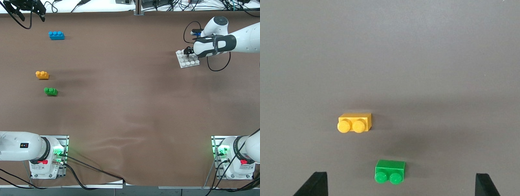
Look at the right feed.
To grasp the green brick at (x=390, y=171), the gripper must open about 0.06 m.
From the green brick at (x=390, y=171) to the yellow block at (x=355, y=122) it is 0.13 m.
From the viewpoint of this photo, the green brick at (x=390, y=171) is 0.54 m away.
